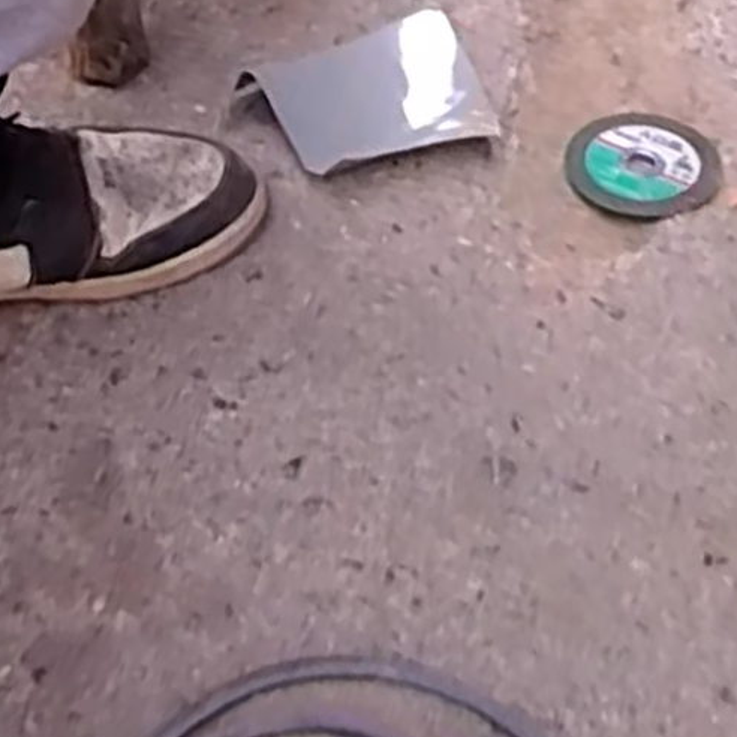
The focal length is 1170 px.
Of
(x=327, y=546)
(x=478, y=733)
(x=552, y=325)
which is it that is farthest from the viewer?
(x=552, y=325)

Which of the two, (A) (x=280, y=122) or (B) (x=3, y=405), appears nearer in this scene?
(B) (x=3, y=405)

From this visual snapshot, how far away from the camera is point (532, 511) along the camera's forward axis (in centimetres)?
55.4

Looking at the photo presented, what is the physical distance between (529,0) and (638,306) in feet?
0.786

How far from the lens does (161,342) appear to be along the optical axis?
59.9 centimetres

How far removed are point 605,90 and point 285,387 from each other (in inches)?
11.60

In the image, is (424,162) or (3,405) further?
(424,162)

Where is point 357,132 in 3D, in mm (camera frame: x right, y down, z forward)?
(-6, -132, 657)

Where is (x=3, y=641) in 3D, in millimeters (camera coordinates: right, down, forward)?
(-160, 120, 515)

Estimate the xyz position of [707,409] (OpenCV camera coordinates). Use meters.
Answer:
(0.169, 0.021, 0.589)

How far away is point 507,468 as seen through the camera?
564 millimetres

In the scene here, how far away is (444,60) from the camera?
69.3cm

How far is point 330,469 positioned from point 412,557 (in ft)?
0.190

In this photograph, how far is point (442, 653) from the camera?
1.697ft

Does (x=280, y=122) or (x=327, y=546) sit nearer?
(x=327, y=546)

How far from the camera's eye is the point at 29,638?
1.690ft

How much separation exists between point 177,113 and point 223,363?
17.4 cm

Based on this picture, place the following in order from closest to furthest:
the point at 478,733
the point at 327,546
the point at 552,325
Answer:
1. the point at 478,733
2. the point at 327,546
3. the point at 552,325

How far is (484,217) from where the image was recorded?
64.9 centimetres

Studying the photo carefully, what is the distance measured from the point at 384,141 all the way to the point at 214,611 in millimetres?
276

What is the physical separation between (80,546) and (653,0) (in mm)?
500

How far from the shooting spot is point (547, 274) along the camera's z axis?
62.9cm

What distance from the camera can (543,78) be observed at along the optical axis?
2.379 feet
